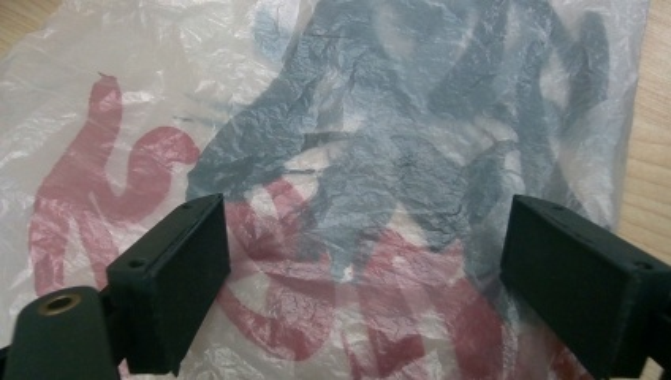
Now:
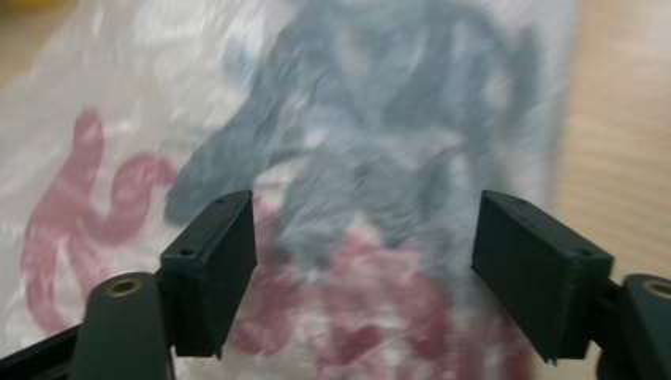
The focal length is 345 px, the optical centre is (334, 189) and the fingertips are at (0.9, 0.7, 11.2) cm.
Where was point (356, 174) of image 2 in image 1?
[398, 166]
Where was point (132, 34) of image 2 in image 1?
out of view
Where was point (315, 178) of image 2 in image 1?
[353, 167]
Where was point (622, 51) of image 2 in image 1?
out of view
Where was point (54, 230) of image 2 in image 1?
[65, 206]
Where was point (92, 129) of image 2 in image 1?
[110, 95]
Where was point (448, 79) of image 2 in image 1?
[500, 68]
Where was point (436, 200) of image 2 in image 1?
[487, 201]
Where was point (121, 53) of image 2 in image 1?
[144, 13]
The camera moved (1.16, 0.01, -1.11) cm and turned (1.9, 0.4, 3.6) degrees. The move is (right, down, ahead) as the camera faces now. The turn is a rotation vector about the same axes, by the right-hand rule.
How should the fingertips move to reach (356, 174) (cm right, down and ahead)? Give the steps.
Same point in image 1: (398, 166)
Lens distortion: small
Corrected for the turn = (398, 166) rotated by (-1.9, -0.4, -3.6) degrees = (394, 174)
Disparity in x = 394 − 356 = 38 px
Pixels from centre = 394 − 334 = 60 px
Depth = (focal length × move right − pixels from centre × move ahead) / disparity = (345 × 1.16 − 60 × (-1.11)) / 38 = (400.2 − (-66.6)) / 38 = 466.8 / 38 = 12.3 cm
Right of the camera = (x − centre x) × depth / focal length = (356 − 334) × 12.3 / 345 = 0.8 cm
Down from the camera = (y − centre y) × depth / focal length = (174 − 189) × 12.3 / 345 = -0.5 cm
From the fingertips = (right, down, depth) − fingertips = (0.8, -0.5, 12.3) − (0.9, 0.7, 11.2) = (-0.1, -1.2, 1.1) cm
Between the fingers? maybe
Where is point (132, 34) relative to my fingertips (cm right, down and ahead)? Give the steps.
Same point in image 1: out of view, so can't triangulate
Depth ≈ 15.4 cm
Right of the camera = (x − centre x) × depth / focal length = (132 − 334) × 15.4 / 345 = -9.0 cm
Down from the camera = (y − centre y) × depth / focal length = (34 − 189) × 15.4 / 345 = -6.9 cm
From the fingertips = (right, down, depth) − fingertips = (-9.0, -6.9, 15.4) − (0.9, 0.7, 11.2) = (-9.9, -7.6, 4.2) cm
Between the fingers? no
